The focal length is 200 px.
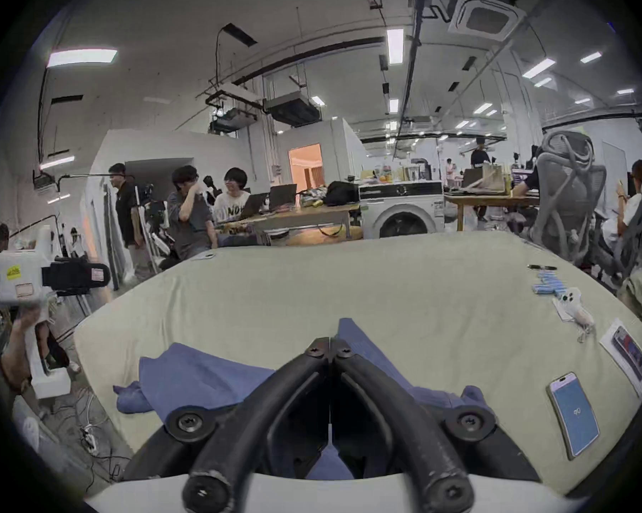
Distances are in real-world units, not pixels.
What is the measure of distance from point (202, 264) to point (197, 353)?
0.818m

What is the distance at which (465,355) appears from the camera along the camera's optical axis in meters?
0.263

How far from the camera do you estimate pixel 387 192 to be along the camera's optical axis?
126.8 cm

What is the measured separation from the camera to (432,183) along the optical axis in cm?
115.7

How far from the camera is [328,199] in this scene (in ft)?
4.520

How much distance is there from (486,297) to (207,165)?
5.942 metres

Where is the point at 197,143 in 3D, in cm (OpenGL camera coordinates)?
(-327.0, 291.3, -413.4)

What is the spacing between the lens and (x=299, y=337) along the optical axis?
15.87 inches

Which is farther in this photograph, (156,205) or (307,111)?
(307,111)

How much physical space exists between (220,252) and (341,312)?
3.547ft

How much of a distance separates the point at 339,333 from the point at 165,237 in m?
3.254

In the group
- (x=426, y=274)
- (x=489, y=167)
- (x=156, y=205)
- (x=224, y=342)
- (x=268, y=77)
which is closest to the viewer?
(x=224, y=342)

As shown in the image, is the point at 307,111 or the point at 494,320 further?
the point at 307,111

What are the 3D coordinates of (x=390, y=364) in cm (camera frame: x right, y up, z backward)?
(11.2, -17.9, -29.2)

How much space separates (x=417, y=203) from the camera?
4.023 ft

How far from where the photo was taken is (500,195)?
3.259 ft

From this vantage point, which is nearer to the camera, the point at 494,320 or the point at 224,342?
the point at 494,320

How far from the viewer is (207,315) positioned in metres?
0.520

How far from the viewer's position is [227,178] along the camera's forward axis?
1.864 m

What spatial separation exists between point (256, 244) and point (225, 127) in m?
5.475

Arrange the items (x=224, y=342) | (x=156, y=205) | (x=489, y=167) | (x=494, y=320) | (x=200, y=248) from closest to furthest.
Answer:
(x=494, y=320), (x=224, y=342), (x=489, y=167), (x=200, y=248), (x=156, y=205)

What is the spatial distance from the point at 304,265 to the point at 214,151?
18.662 feet

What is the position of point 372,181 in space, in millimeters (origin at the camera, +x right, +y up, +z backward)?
(396, 574, -1449)
